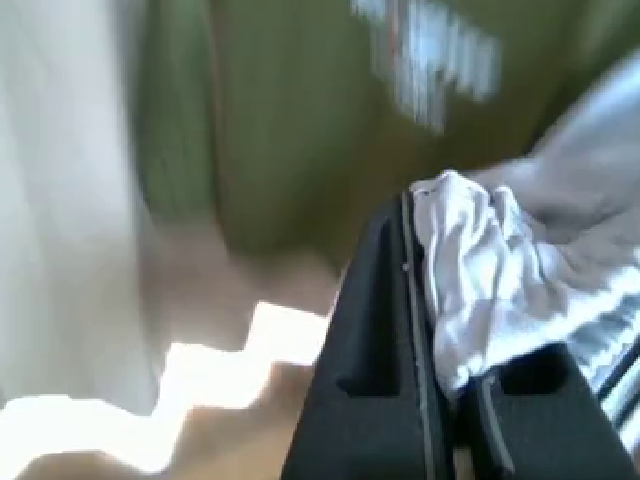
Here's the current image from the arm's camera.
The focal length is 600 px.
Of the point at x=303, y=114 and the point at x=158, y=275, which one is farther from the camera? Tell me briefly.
That's the point at x=158, y=275.
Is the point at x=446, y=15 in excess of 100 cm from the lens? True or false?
False.
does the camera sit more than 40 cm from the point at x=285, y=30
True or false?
True.
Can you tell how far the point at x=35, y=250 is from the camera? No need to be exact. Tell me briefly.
71 cm, roughly.
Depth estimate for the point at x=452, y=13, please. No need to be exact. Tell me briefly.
It's roughly 44 cm from the lens.
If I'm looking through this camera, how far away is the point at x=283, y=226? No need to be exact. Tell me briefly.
Estimated at 67 cm.
